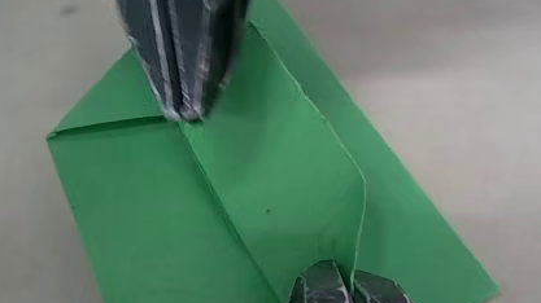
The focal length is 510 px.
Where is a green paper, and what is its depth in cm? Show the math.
Position in the image: (200, 219)
Edges: (98, 281), (380, 138)
Apparent size = √((380 − 98)² + (281 − 138)²) = 316 px
True size ≈ 6.9 cm
Distance = focal length × true size ÷ apparent size = 510 × 6.9 ÷ 316 = 11.1 cm
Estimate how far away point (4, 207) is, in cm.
11.2
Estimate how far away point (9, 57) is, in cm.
13.2
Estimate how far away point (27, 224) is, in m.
0.110
